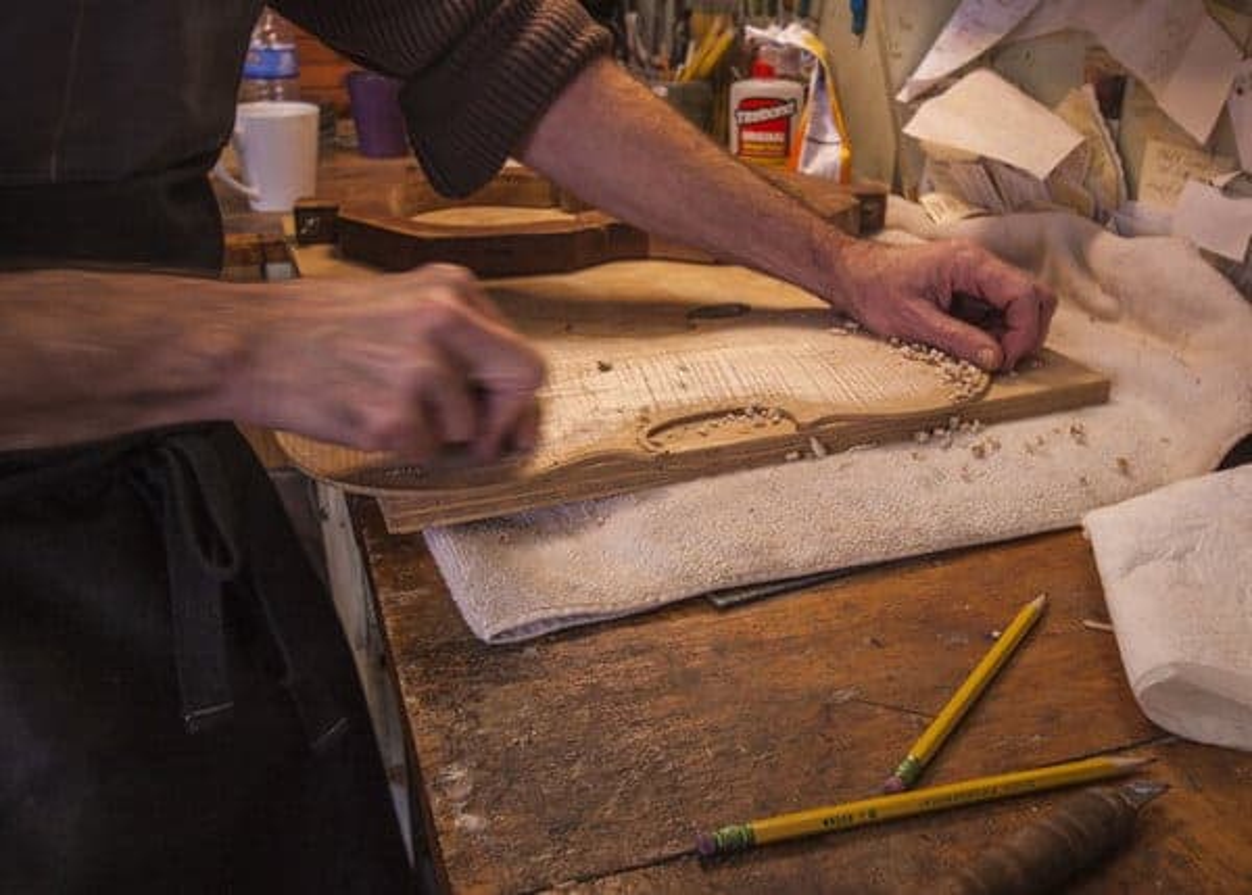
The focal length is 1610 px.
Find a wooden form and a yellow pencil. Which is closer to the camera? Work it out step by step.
Wooden form: at (687, 393), depth ≈ 89.9 cm
Yellow pencil: at (908, 806), depth ≈ 66.5 cm
Depths: 66.5 < 89.9
Answer: yellow pencil
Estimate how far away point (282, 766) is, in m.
0.946
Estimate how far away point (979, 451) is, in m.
0.875
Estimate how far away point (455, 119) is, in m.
1.067
